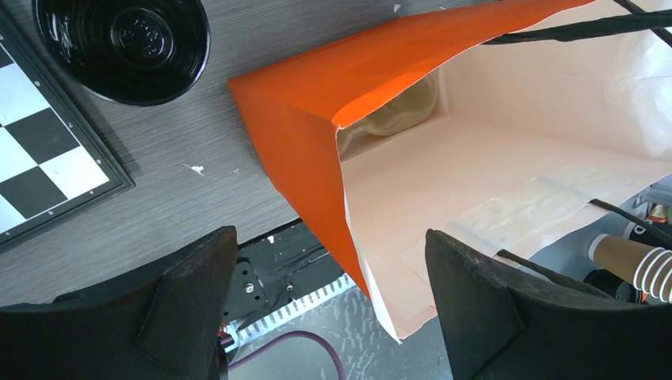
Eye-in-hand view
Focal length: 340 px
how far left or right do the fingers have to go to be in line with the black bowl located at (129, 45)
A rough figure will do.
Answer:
Left: 16 cm
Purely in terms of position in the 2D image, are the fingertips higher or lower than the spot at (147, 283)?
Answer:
Higher
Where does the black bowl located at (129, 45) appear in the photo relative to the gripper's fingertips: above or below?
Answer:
Above
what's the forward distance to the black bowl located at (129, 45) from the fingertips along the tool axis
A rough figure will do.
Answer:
19 cm
